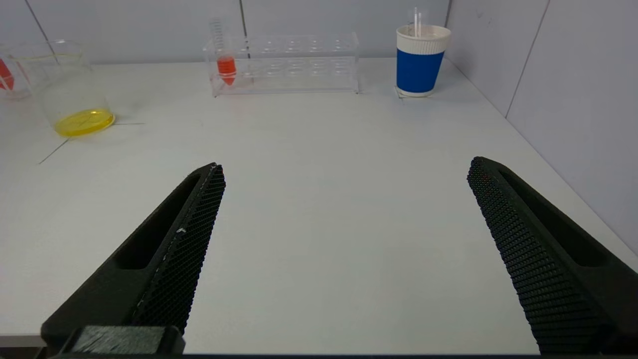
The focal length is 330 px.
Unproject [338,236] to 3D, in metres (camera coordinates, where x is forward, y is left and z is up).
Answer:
(0.287, -0.015, -0.046)

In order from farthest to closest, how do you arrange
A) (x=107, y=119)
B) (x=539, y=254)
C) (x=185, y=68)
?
(x=185, y=68) > (x=107, y=119) > (x=539, y=254)

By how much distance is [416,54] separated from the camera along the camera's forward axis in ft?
1.50

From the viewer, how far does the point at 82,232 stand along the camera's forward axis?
0.970 feet

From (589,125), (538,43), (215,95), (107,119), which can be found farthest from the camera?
(215,95)

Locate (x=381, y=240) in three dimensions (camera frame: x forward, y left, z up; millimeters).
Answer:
(283, -52, -49)

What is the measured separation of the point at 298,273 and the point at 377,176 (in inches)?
5.81

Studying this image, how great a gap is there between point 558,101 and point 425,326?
0.966 feet

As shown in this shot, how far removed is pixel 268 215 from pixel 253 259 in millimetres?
52

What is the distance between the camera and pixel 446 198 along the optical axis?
1.062 ft

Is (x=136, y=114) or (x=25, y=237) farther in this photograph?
(x=136, y=114)

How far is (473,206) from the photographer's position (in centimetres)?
31.4

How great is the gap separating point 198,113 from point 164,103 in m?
0.07

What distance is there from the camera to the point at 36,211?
31.9 centimetres

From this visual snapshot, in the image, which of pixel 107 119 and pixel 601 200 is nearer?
pixel 601 200

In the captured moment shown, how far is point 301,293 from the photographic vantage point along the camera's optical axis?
0.796 ft

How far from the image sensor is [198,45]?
2.148 ft

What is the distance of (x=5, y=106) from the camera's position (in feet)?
1.68

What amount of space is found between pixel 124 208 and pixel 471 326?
0.32 m

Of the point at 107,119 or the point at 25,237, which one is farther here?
the point at 107,119

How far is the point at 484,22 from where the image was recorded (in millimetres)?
498

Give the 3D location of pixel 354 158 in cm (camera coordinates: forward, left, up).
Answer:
(38.2, -3.8, 3.0)

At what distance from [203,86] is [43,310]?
1.363 feet
